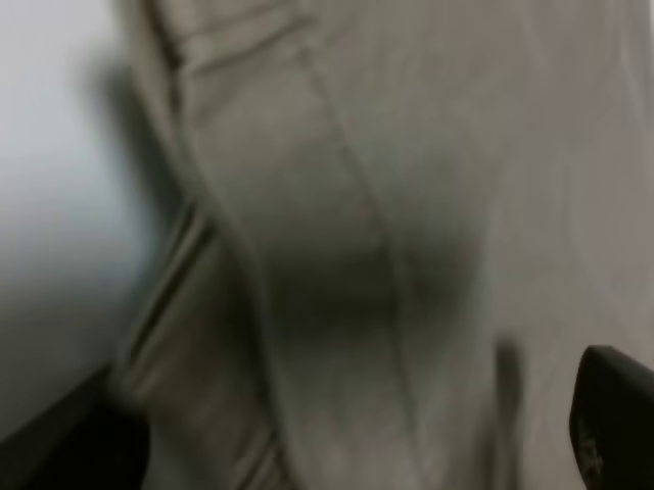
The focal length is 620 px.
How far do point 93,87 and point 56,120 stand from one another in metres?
0.010

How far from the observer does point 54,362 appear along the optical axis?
105 millimetres

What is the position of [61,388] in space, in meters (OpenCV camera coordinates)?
(-0.045, 0.025, 0.106)

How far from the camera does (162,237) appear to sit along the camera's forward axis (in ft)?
0.403

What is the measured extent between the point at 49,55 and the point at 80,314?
4.5 centimetres

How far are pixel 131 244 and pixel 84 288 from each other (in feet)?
0.040

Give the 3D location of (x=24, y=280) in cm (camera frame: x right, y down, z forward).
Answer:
(-4.9, 0.6, 10.2)

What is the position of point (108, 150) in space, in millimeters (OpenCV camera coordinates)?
(-40, -17, 116)

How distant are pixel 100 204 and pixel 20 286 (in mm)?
20

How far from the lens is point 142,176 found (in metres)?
0.121

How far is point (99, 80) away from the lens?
0.116 m

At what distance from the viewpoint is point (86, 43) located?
0.376ft

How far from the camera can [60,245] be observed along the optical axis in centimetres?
10.7

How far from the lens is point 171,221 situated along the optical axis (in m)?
0.124

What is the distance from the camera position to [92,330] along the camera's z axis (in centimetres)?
11.1

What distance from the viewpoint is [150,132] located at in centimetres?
12.3

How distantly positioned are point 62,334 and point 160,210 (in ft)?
0.099
